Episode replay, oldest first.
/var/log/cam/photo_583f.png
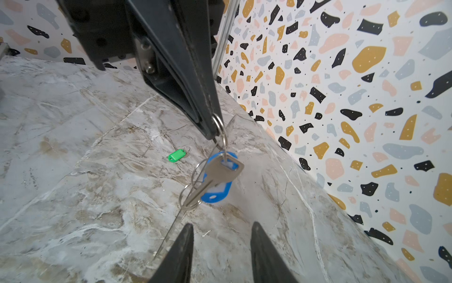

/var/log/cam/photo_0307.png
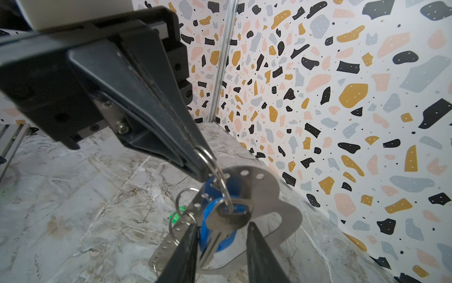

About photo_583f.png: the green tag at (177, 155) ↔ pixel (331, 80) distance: 49.5 cm.
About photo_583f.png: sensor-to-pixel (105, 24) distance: 8.7 cm.
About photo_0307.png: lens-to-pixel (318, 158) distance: 51.5 cm.
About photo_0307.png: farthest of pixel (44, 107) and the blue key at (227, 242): The blue key at (227, 242).
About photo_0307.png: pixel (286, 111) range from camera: 58.6 cm.
